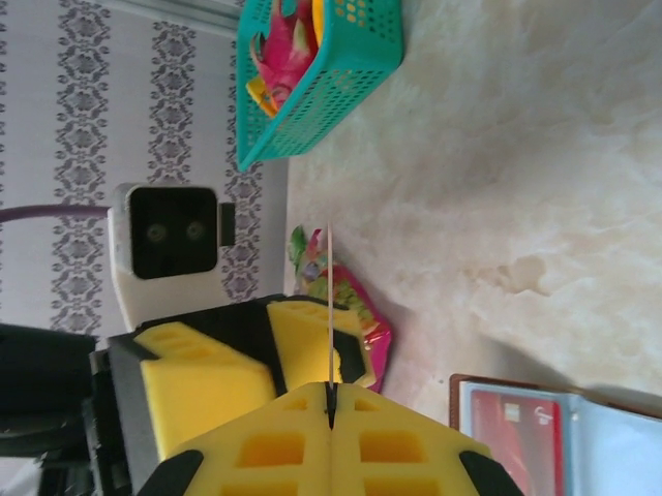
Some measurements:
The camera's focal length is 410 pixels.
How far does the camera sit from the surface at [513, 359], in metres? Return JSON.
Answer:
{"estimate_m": 0.291}
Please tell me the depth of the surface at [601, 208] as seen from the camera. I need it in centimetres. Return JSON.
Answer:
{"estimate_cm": 23.8}
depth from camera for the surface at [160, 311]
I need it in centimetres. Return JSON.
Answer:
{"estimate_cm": 19.0}
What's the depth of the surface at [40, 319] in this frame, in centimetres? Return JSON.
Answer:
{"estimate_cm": 62.7}
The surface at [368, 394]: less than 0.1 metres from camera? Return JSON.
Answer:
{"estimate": true}
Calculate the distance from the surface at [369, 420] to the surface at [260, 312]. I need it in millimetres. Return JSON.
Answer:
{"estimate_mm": 127}
